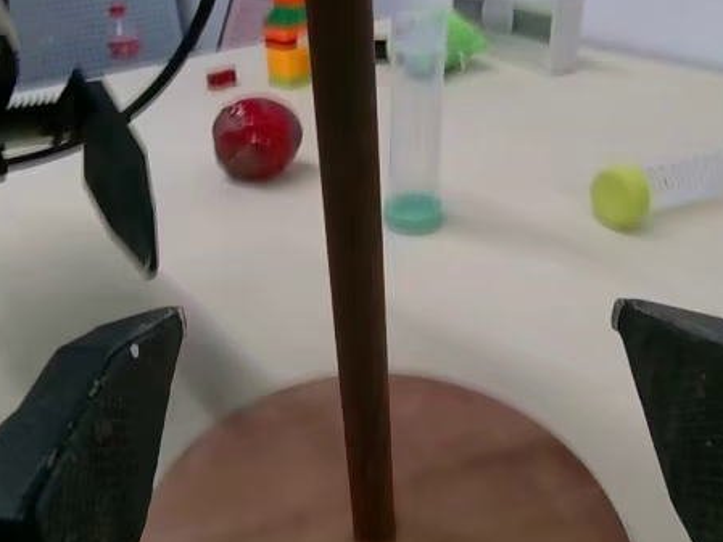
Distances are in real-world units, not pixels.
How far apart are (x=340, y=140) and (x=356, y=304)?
37 millimetres

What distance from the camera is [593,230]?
360mm

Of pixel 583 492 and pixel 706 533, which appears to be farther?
pixel 583 492

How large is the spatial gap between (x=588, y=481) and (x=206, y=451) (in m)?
0.123

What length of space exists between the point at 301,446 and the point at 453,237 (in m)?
0.182

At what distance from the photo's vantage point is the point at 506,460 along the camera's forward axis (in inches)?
8.10

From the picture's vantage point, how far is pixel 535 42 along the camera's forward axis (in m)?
0.645

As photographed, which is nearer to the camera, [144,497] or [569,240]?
[144,497]

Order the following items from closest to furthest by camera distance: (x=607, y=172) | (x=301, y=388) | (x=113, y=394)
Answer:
(x=113, y=394) < (x=301, y=388) < (x=607, y=172)

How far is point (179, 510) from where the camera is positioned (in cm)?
19.2

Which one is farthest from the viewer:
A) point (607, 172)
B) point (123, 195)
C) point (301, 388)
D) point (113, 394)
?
point (607, 172)

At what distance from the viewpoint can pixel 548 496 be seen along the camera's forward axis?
0.194 m

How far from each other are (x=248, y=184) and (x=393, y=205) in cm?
12.4

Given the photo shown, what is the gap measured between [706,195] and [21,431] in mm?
387

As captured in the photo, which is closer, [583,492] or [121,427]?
[121,427]

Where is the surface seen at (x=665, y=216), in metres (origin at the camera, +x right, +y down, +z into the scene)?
(0.176, -0.032, 0.368)

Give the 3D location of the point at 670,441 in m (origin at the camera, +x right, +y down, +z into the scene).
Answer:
(0.042, 0.023, 0.087)

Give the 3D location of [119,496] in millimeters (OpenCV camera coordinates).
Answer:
(-28, 26, 72)

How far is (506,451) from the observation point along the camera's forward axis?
20.9 cm

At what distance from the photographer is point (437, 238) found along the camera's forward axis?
35.9cm

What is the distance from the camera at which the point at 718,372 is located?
7.6 cm

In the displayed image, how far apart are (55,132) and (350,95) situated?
15.4 cm

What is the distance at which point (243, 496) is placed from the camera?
196 mm
